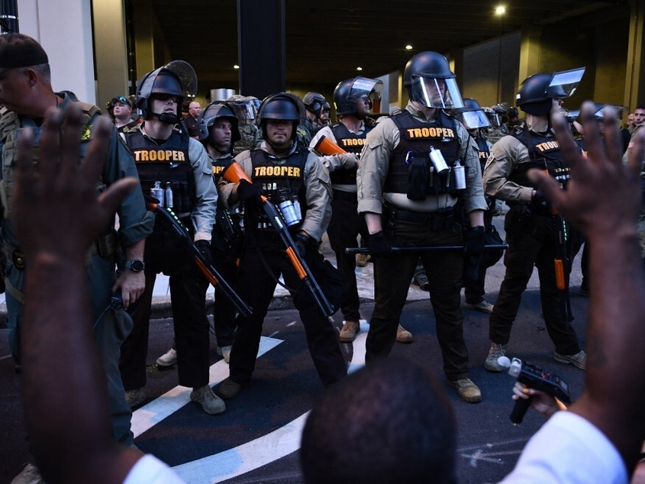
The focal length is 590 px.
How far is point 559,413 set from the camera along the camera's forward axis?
3.29 ft

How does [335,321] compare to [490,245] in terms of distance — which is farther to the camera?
[335,321]

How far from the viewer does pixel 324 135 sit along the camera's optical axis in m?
5.89

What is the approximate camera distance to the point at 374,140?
158 inches

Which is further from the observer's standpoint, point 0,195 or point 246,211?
point 246,211

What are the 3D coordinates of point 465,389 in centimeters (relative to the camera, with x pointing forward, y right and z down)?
(403, 98, 101)

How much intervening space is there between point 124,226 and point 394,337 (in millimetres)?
2085

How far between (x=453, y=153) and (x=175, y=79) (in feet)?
6.38

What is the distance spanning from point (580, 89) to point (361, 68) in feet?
35.0

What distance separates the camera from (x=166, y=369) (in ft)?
14.9

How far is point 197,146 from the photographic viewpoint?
394 cm

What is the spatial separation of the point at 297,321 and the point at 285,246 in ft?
6.68

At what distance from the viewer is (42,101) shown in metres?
2.62

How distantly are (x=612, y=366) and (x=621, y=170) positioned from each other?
315 mm

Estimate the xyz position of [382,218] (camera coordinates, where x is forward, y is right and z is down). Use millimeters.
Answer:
(4198, 425, -166)

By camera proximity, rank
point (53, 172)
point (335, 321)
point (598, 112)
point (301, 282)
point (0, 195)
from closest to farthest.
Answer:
point (53, 172)
point (0, 195)
point (301, 282)
point (335, 321)
point (598, 112)

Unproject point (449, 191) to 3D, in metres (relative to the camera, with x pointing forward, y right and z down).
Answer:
(3.99, 0.86, -0.34)

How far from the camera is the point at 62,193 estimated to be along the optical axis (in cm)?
85

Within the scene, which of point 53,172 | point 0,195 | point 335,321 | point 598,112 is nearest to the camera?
point 53,172

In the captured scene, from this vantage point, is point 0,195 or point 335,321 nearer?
point 0,195

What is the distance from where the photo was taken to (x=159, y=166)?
3.77m

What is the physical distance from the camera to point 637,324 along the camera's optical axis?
0.96m

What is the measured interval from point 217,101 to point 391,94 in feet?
92.2
